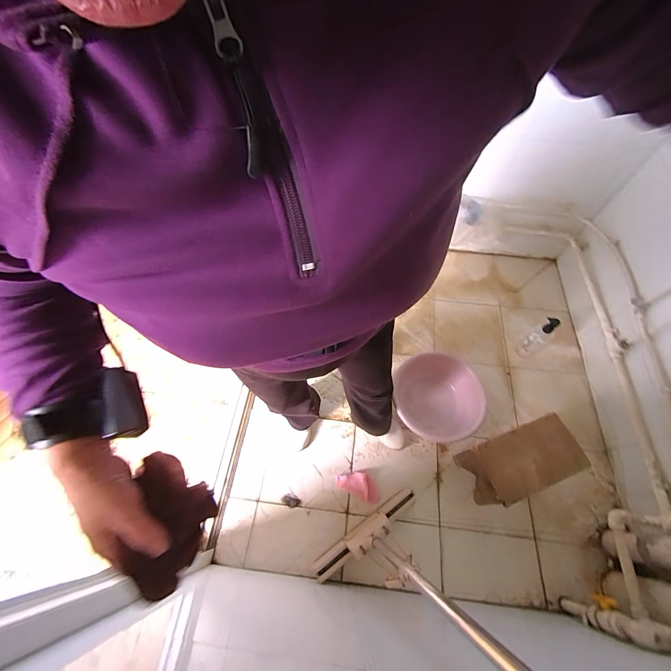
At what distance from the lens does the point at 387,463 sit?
112.1cm

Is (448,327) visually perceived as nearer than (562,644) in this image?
No

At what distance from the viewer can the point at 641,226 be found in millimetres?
1108

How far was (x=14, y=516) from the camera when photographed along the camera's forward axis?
3.552 feet

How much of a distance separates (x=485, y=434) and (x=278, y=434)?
779 mm

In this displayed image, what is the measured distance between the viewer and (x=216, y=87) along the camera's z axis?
0.136m

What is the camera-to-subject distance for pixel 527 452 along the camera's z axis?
955 mm

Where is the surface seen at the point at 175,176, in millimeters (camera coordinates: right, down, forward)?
(-77, -76, 151)

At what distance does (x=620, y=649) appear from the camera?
0.750 m

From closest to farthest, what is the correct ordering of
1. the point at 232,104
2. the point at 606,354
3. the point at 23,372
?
the point at 232,104 < the point at 23,372 < the point at 606,354

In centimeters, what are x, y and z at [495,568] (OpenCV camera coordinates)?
(50.7, 73.6, 99.1)

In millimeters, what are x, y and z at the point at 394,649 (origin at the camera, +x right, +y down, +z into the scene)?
(158, 834, 831)

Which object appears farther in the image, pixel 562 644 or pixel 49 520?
pixel 49 520

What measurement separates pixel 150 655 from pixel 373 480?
809 millimetres

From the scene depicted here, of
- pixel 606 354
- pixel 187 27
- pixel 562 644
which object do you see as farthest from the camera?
pixel 606 354

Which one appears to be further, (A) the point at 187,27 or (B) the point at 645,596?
(B) the point at 645,596

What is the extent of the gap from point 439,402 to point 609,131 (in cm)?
111.0

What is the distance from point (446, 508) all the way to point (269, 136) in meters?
1.209

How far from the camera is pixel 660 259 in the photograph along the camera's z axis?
3.353ft

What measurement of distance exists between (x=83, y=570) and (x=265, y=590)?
2.093 ft

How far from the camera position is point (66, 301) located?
0.995 feet

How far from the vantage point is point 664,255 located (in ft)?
3.324

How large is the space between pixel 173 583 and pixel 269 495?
2.723 ft
